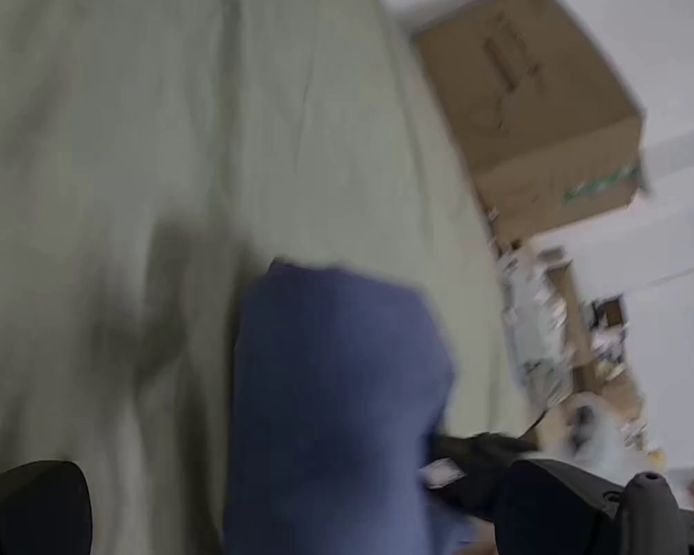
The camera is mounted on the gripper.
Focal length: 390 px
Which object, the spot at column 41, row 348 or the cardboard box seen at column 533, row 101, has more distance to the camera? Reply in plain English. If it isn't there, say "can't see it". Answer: The cardboard box seen at column 533, row 101 sits farther back.
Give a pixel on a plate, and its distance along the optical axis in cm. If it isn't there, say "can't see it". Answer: can't see it
